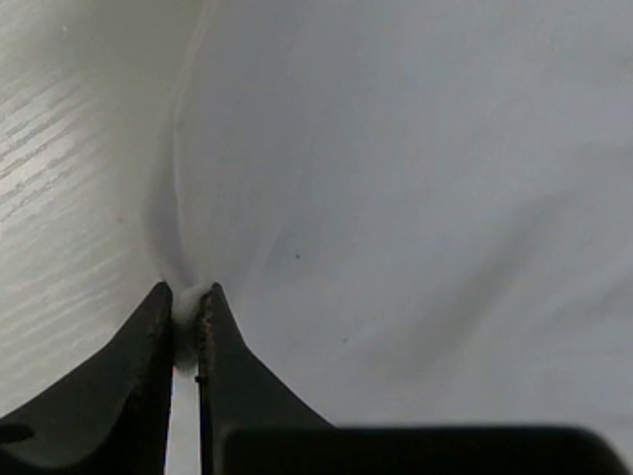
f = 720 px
Depth check: which is nearer the camera, pixel <472, 459> or pixel <33, 366>? Reply in plain English. Pixel <472, 459> is in front.
Compute the depth of pixel <86, 288> in camera coordinates. In centimetres, please. Reply in plain English. Estimated at 20.7 centimeters.
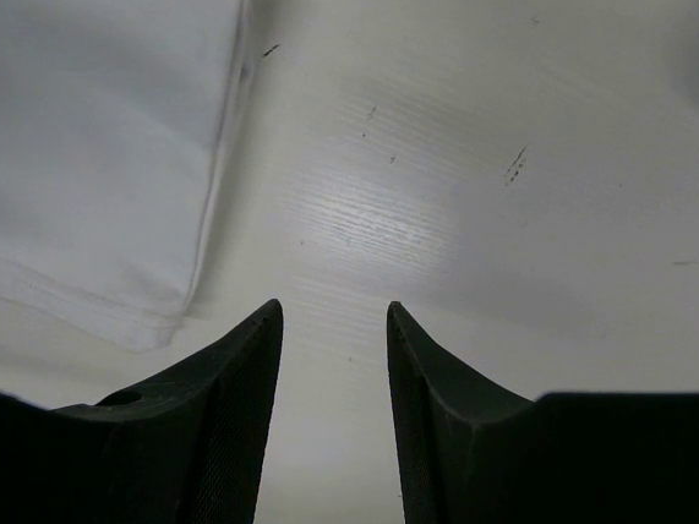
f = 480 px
Depth check: which is nearer the camera, pixel <334, 223> or pixel <327, 323>? Reply in plain English. Pixel <334, 223> is in front.
Compute the depth of pixel <222, 29> in camera coordinates. In centimetres, please. Reply in plain English. Estimated at 17.4 centimeters.
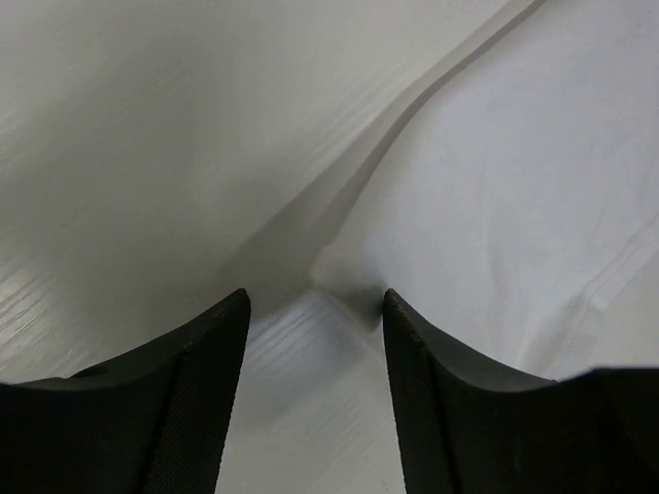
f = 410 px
Depth check: which is nearer the camera, pixel <615, 228> or pixel <388, 49>? Reply in plain English. Pixel <388, 49> is in front.
Compute the depth of pixel <600, 186> in camera coordinates. In centimetres, please. Reply in plain English. Estimated at 22.3 centimeters.
